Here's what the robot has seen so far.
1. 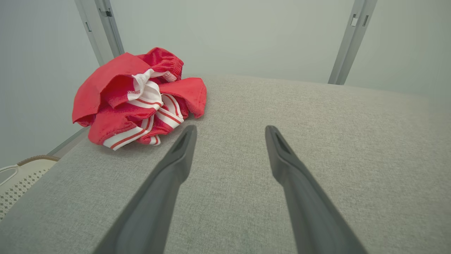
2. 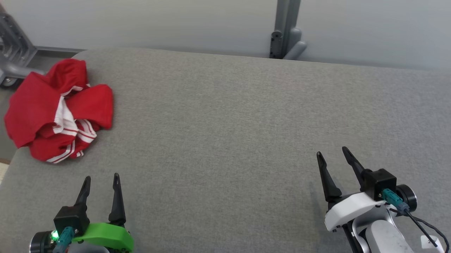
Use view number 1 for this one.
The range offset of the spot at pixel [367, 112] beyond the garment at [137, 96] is 3 in.
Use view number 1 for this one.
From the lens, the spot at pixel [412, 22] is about 21 in away.
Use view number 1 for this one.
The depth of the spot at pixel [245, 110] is 12 in.
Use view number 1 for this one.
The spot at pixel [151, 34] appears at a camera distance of 30 in.
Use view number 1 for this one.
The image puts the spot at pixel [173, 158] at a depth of 3 in.
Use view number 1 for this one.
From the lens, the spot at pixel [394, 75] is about 25 in away.
